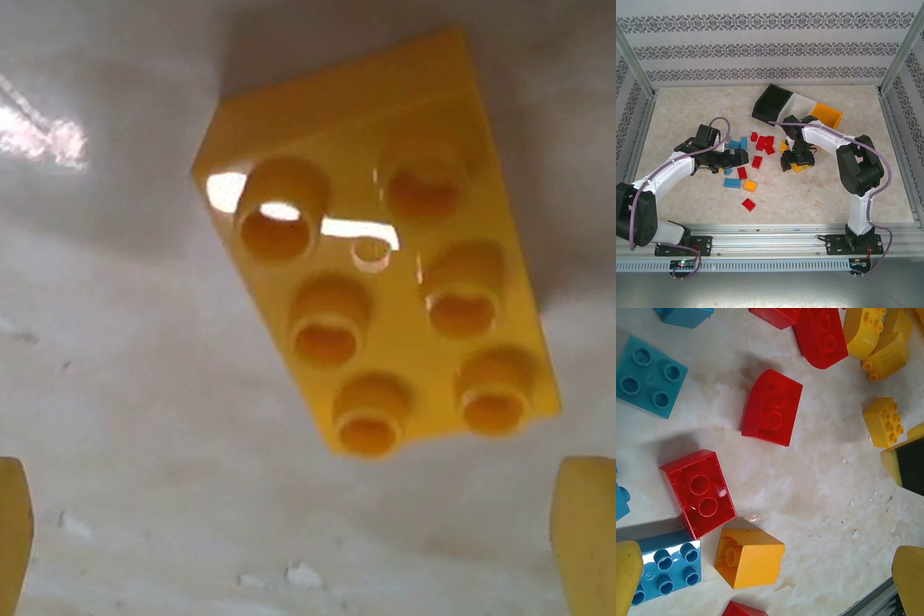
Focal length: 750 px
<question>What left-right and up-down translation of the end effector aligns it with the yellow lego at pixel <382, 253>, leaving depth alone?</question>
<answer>right 10 millimeters; up 32 millimeters</answer>
